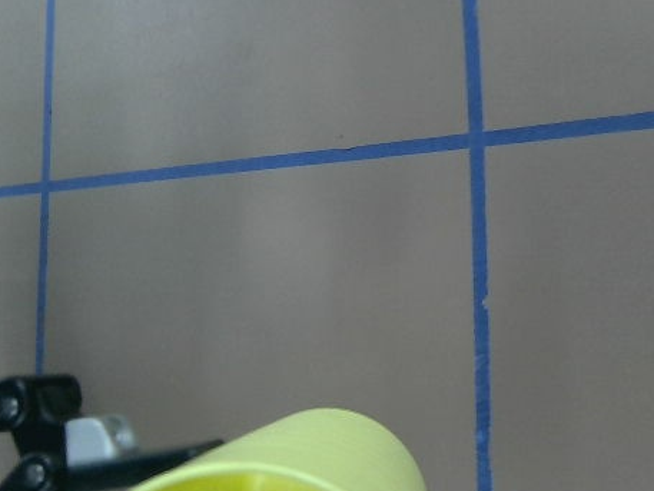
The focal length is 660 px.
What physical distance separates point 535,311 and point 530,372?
3.7 centimetres

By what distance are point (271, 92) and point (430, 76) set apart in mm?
127

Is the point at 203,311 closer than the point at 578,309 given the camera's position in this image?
No

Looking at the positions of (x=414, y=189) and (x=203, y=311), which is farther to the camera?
(x=203, y=311)

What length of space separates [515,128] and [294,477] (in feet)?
1.036

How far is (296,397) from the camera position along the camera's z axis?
475 mm

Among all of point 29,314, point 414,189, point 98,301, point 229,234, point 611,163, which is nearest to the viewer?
point 611,163

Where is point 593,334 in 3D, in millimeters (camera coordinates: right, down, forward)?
(156, 52, 379)

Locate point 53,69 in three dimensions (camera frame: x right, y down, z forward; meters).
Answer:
(-0.247, -0.160, 0.611)

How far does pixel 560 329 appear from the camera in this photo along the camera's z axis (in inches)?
15.29

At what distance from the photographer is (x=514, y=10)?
0.408 m

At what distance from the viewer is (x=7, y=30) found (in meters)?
0.645

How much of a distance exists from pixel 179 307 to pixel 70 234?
0.136 metres

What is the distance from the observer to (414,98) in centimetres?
43.9

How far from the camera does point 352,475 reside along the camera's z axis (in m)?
0.150

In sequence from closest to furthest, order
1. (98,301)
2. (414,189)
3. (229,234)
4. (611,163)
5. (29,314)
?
(611,163)
(414,189)
(229,234)
(98,301)
(29,314)

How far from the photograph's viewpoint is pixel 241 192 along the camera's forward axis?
50.6 cm

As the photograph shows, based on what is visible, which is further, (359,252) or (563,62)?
(359,252)

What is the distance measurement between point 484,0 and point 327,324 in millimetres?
243

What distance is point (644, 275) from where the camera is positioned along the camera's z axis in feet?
1.203

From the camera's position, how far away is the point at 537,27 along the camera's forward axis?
15.76 inches

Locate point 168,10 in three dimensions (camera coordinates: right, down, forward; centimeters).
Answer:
(-13.1, -19.4, 54.8)

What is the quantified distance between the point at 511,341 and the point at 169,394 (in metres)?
0.274
